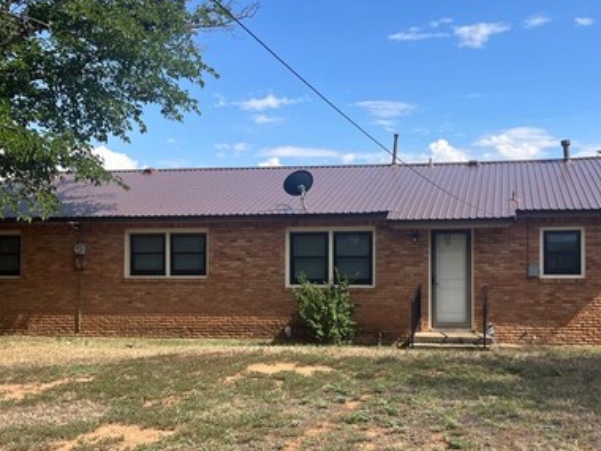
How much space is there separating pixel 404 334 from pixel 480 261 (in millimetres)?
2151

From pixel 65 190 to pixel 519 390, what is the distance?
12811 millimetres

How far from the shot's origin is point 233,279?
14.5 metres

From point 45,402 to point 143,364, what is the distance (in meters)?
2.67

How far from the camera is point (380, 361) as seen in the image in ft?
33.9

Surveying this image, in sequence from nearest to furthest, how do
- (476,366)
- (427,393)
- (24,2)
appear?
1. (427,393)
2. (476,366)
3. (24,2)

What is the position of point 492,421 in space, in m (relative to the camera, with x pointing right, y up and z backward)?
(1.86, -1.90, -6.23)

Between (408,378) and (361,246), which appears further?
(361,246)

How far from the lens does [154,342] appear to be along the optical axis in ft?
45.9

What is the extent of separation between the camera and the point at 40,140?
36.8 ft

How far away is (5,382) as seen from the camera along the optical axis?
29.6ft

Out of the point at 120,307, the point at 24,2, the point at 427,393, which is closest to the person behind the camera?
the point at 427,393

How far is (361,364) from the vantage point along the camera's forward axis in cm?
996

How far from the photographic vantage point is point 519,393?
759 cm

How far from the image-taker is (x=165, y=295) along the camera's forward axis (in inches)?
584

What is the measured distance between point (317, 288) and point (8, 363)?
5.72 m

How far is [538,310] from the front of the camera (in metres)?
12.9

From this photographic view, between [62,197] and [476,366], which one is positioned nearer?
[476,366]

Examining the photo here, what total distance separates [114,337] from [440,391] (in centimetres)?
909

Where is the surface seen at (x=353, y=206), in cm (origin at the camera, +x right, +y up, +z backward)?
(114, 39, -1406)

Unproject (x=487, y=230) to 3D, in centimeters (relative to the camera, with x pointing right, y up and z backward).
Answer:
(381, -10, -1325)

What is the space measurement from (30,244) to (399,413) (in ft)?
37.5

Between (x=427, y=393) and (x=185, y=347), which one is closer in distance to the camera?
(x=427, y=393)
